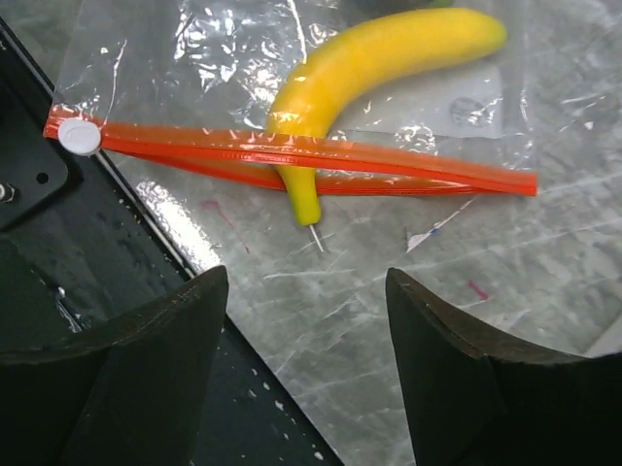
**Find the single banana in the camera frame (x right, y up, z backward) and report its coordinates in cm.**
3.2, 9.4, -20.3

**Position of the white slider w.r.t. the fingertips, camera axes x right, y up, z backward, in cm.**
-9.6, 5.9, -1.2

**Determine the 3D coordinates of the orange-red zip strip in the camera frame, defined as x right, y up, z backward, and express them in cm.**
4.3, 3.2, -18.6

